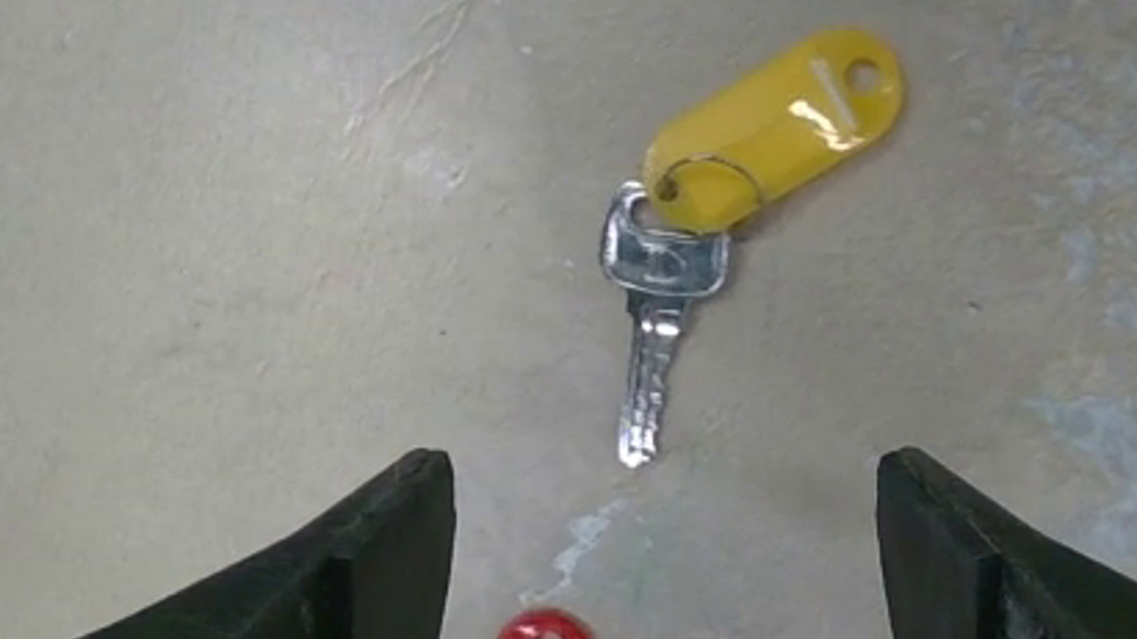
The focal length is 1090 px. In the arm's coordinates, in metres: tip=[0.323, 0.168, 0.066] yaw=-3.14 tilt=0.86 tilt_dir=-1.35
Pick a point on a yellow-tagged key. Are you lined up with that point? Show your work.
Yellow-tagged key: pixel (823, 103)
Spot straight below the gripper: (738, 420)
Error right in the picture: about 0.016 m
Error up in the picture: about 0.057 m
Picture right, in the arm's axes = (cos(yaw), sin(yaw)) = (cos(-3.14), sin(-3.14)) = (-1.000, -0.002)
Picture up, in the arm's axes = (-sin(yaw), cos(yaw)) = (0.002, -1.000)
Move = error right * picture right + error up * picture up = 0.016 * (-1.000, -0.002) + 0.057 * (0.002, -1.000) = (-0.016, -0.057) m
Goal = tip + move = (0.323, 0.168) + (-0.016, -0.057) = (0.307, 0.111) m
Length of the move = sqrt((-0.016)^2 + (-0.057)^2) = 0.059 m
Lined up (within 0.02 m)? 0.059 >= 0.02, so no
